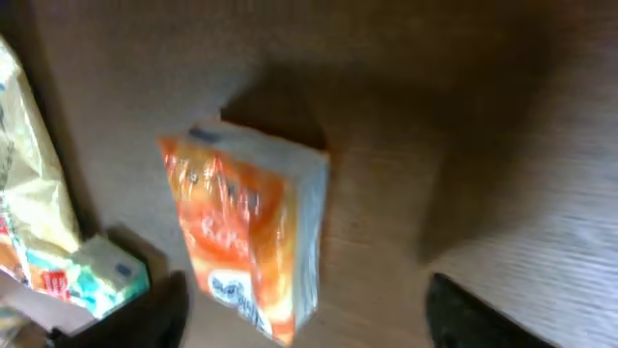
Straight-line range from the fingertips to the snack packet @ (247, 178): 1.5 inches.
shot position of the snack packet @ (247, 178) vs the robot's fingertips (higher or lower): Higher.
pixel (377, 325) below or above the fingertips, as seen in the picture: Below.
